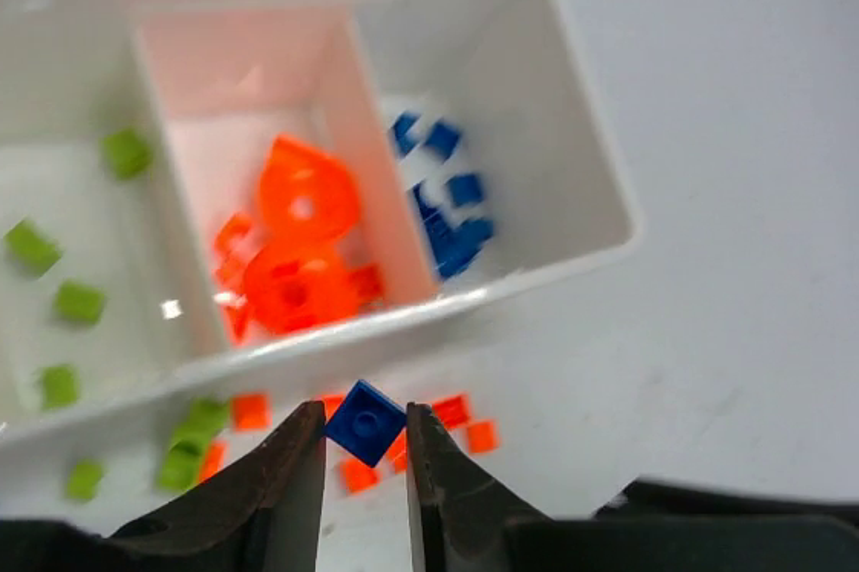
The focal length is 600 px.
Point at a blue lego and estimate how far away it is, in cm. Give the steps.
Location: (366, 422)
Edge pixels: (346, 451), (385, 397)
Apparent size = √((385 - 346)² + (451 - 397)²) = 67 px
Real size ≈ 1.7 cm
Distance = focal length · real size / apparent size = 600 · 1.7 / 67 = 15.2 cm
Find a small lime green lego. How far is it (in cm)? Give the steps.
Location: (127, 155)
Edge pixels: (118, 134), (138, 173)
Apparent size = √((138 - 118)² + (173 - 134)²) = 44 px
Real size ≈ 1.9 cm
Distance = focal length · real size / apparent size = 600 · 1.9 / 44 = 25.9 cm
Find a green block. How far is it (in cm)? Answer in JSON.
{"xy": [29, 247], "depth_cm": 24.4}
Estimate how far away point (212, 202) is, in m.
0.282
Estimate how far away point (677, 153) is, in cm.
40.9
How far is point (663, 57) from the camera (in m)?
0.420
